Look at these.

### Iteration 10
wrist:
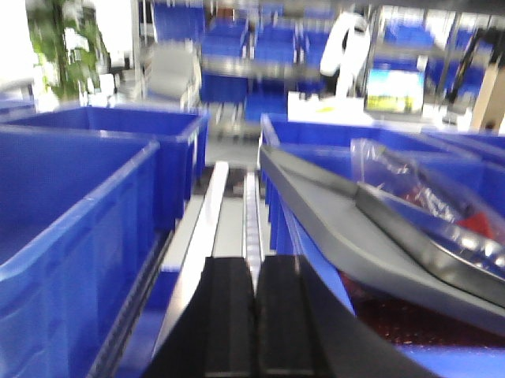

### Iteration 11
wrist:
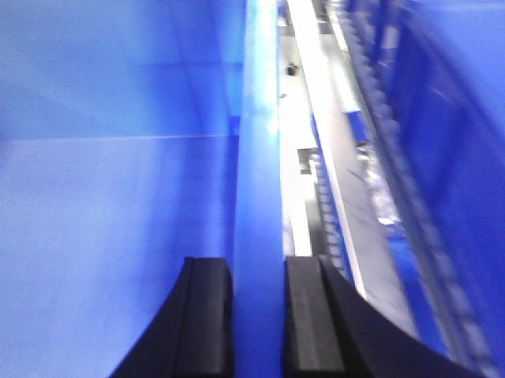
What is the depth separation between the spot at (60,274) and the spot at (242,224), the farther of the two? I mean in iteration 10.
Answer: 18.6 inches
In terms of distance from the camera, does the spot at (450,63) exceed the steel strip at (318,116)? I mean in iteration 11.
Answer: nope
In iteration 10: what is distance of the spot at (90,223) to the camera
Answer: 13.5 inches
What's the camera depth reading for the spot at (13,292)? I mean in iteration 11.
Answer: 11.4 inches
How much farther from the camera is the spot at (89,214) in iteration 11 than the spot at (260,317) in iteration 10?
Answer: 8.1 inches
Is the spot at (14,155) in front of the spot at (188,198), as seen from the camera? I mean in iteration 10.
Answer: yep
